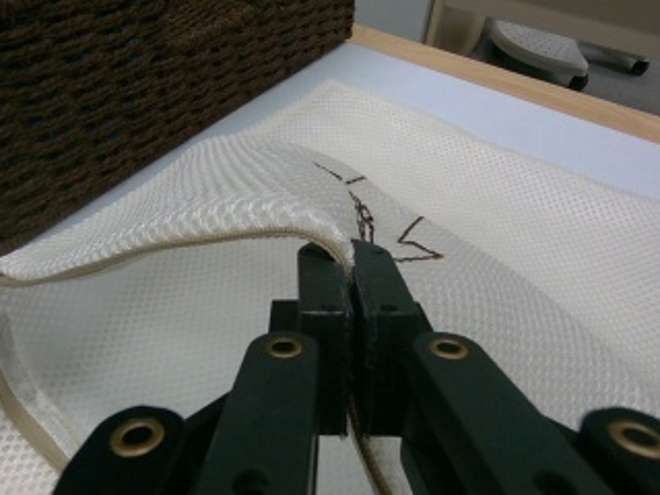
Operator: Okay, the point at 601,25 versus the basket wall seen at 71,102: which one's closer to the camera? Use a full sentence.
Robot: Between the basket wall seen at 71,102 and the point at 601,25, the nearer to the camera turns out to be the basket wall seen at 71,102.
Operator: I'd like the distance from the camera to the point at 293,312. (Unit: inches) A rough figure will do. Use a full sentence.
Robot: The point at 293,312 sits 4 inches from the camera.
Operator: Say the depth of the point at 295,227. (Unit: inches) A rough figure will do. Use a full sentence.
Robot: Measured from the camera, the point at 295,227 is 4 inches away.
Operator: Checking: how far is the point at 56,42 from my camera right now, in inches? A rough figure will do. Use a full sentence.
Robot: Looking through the camera, the point at 56,42 is about 8 inches away.
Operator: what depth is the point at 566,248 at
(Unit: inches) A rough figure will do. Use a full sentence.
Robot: Seen from the camera, the point at 566,248 lies at a depth of 11 inches.
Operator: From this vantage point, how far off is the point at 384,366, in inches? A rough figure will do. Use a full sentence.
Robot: In this image, the depth of the point at 384,366 is roughly 3 inches.
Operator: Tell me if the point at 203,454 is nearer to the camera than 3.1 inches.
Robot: Yes
